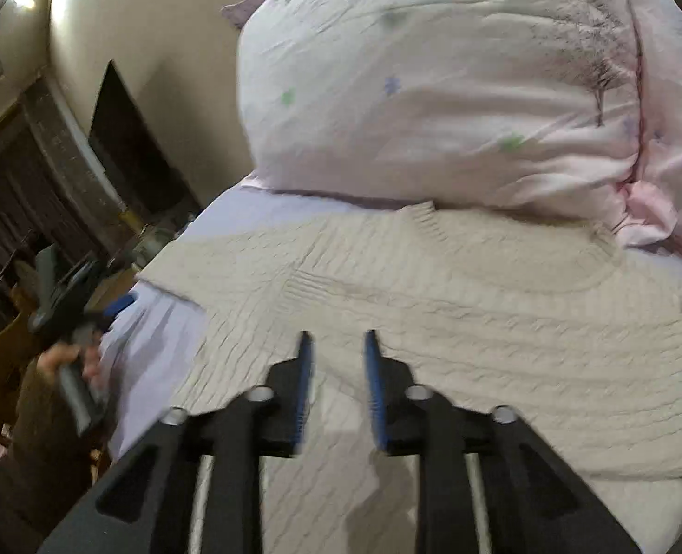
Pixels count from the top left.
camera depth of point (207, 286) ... 31.2cm
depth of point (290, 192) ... 38.9cm
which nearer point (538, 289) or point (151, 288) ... point (538, 289)
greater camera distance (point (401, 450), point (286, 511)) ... point (286, 511)
